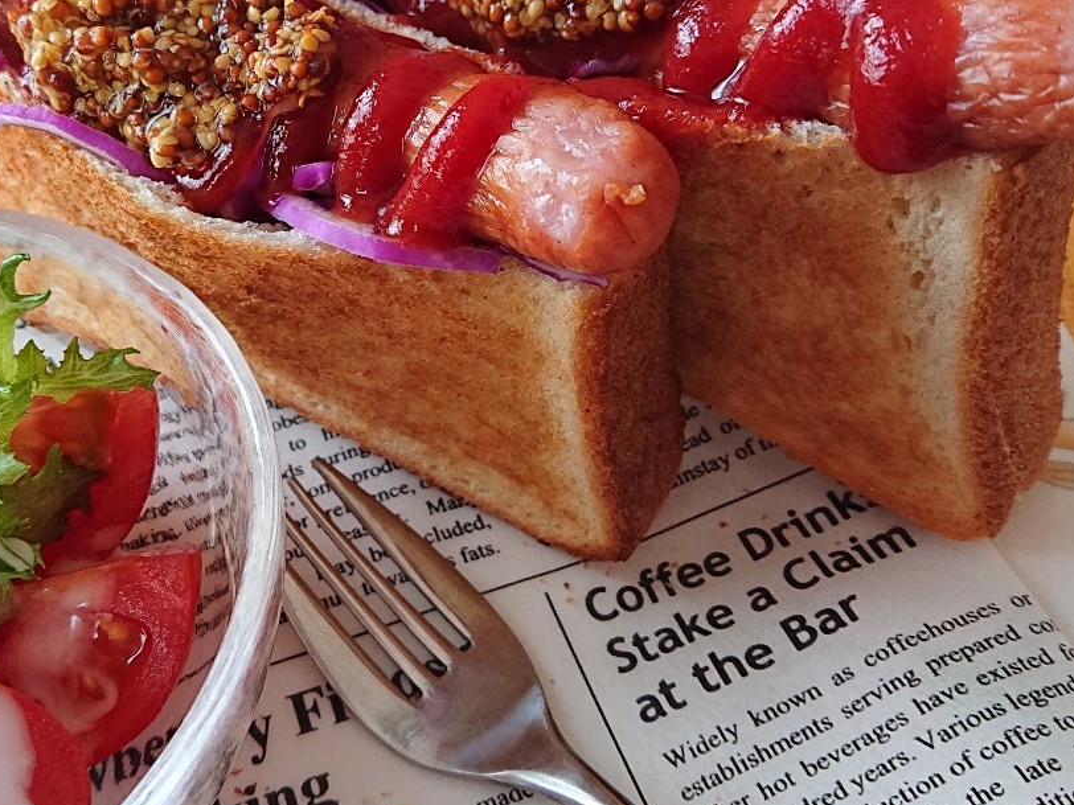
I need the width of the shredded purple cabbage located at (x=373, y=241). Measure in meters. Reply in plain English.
In reality, the shredded purple cabbage located at (x=373, y=241) is 0.003m wide.
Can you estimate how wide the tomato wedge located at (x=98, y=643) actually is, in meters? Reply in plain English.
Side to side, the width of the tomato wedge located at (x=98, y=643) is about 0.023m.
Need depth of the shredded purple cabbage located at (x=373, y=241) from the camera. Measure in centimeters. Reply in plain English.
From the viewpoint of this photo, the shredded purple cabbage located at (x=373, y=241) is 24.5cm away.
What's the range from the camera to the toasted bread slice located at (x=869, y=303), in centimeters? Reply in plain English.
The toasted bread slice located at (x=869, y=303) is at a depth of 25.3cm.
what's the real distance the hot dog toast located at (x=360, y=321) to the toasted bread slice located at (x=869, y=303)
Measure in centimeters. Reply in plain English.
Straight-line distance, the hot dog toast located at (x=360, y=321) to the toasted bread slice located at (x=869, y=303): 6.3cm.
